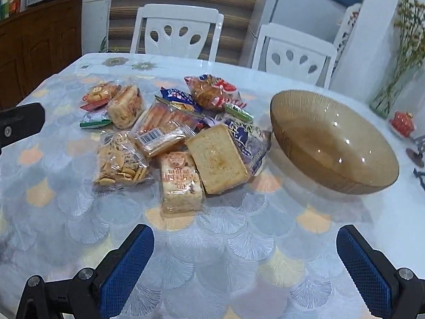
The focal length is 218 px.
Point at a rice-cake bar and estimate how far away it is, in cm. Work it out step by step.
Position in the image: (180, 182)
Edge pixels: (161, 183), (201, 181)
Size in pixels = sqrt((201 - 161)^2 + (183 - 181)^2) = 40 px
True size: about 4.6 cm
Depth = focal length * true size / size in pixels = 218 * 4.6 / 40 = 25.1 cm
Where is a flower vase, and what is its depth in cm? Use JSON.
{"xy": [390, 98], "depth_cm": 71.3}
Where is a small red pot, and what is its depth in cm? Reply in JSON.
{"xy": [403, 121], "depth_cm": 62.4}
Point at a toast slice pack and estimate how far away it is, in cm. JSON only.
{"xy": [218, 157], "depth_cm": 25.7}
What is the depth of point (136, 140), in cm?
24.9
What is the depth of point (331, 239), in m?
0.269
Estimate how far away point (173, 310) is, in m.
0.164
